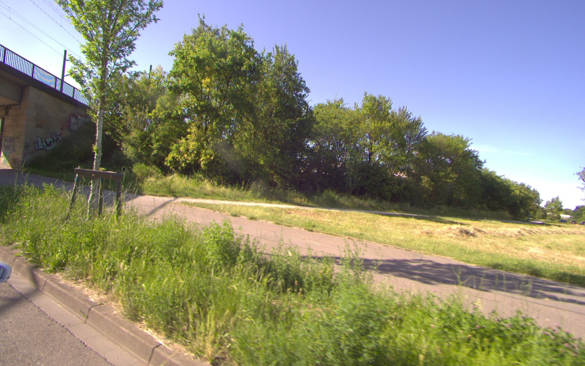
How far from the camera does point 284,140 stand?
24423mm

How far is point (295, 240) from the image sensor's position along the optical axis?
7.37 meters

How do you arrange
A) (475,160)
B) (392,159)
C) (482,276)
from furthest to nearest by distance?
(475,160), (392,159), (482,276)

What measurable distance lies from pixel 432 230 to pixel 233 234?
375 inches

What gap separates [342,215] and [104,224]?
37.2 feet

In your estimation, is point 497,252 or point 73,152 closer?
point 497,252

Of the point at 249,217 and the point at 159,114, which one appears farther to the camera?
the point at 159,114

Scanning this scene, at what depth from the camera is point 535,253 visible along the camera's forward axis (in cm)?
924

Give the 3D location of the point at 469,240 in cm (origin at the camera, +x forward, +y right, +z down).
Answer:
(1083, 633, 172)

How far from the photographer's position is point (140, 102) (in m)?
22.5

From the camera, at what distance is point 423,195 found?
29.3m

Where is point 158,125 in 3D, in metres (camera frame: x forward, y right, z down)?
(22.68, -10.19, -4.75)

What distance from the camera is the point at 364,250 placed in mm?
7134

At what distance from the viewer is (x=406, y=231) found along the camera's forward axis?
11573 millimetres

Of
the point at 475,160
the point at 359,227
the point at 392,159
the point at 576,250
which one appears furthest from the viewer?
the point at 475,160

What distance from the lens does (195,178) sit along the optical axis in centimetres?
1812

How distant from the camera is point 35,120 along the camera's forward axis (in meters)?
20.7

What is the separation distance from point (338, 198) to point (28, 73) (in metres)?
22.2

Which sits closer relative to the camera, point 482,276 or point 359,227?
point 482,276

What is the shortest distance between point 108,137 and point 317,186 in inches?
636

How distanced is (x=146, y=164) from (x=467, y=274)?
1838cm

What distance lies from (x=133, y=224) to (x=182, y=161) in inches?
579

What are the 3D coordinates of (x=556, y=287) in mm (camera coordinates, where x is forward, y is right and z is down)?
(5728, 5009, 1767)
